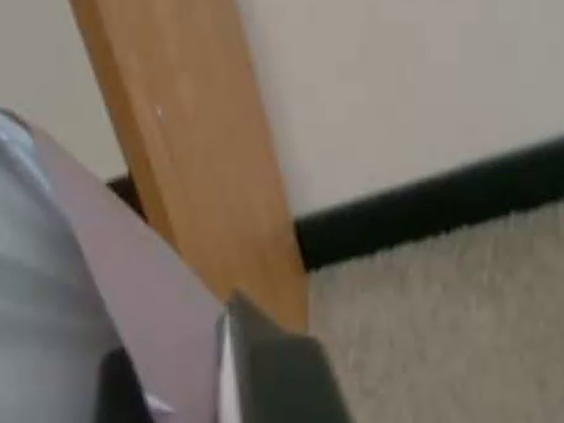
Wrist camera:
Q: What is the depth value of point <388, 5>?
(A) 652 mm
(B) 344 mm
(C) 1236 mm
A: (A)
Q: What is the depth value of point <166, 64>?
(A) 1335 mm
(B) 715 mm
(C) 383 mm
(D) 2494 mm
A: (C)
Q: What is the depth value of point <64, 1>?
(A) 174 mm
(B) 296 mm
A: (B)
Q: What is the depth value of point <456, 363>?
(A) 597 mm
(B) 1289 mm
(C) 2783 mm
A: (A)
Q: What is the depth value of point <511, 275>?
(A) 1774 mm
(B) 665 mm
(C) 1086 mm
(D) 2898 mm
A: (B)
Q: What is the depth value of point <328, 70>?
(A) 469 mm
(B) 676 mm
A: (B)
